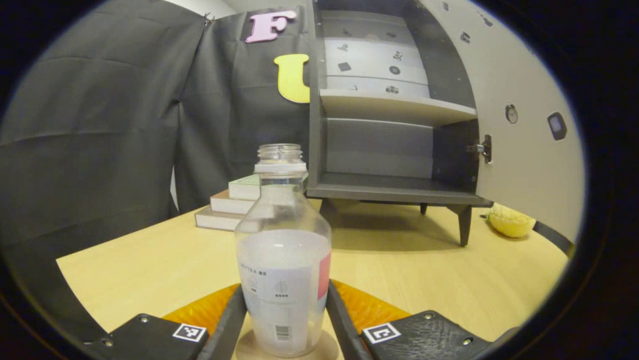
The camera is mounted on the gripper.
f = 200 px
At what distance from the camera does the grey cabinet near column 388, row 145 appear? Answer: 592 millimetres.
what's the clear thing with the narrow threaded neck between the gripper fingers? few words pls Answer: a clear plastic bottle
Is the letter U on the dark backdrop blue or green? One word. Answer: Yellow
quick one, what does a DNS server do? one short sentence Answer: It translates domain names into IP addresses.
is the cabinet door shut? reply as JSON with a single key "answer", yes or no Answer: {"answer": "no"}
